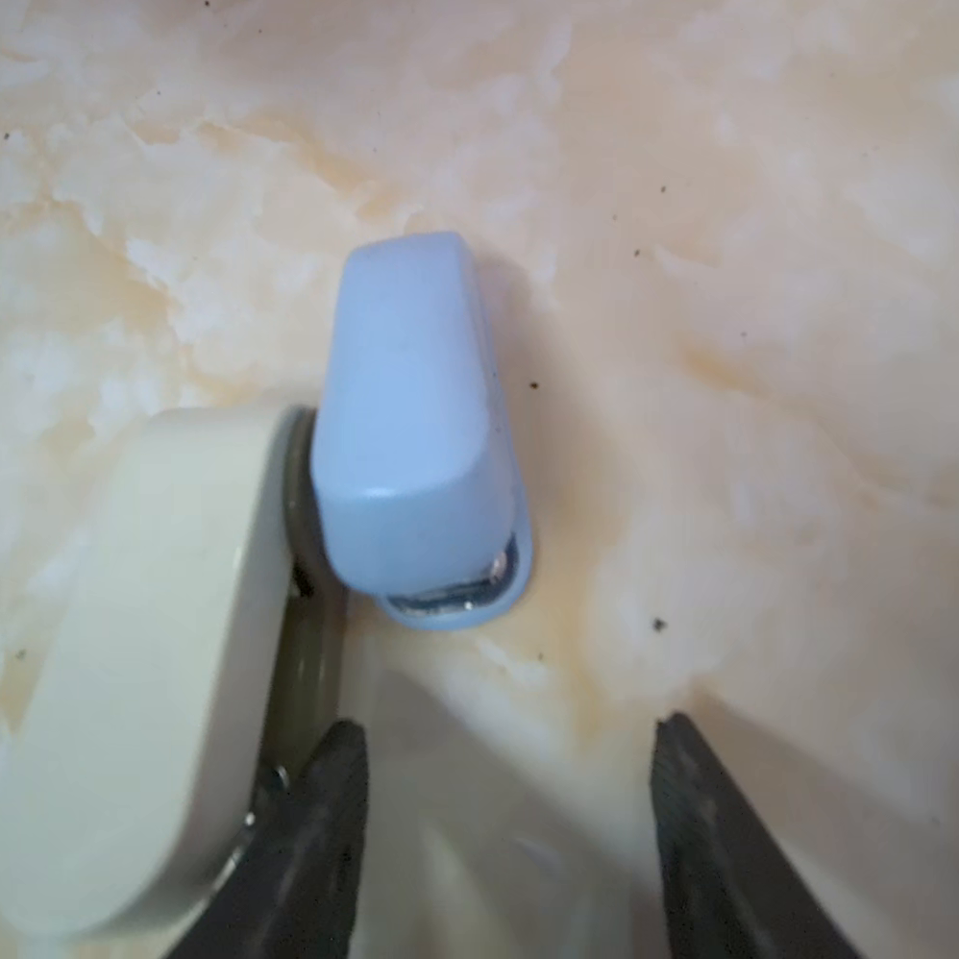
Input: Excluding the object nearer the right edge of the view, which one remains, the small cream stapler at 145,656 or the small blue stapler at 416,426?
Output: The small cream stapler.
Input: To carry something from the small cream stapler at 145,656 over to the small blue stapler at 416,426, which direction in the camera image does the arm travel, right or left?
Output: Right.
Input: Does a band rising from the image's bottom edge touch the small cream stapler at 145,656 before it touches the small blue stapler at 416,426?
Output: Yes.
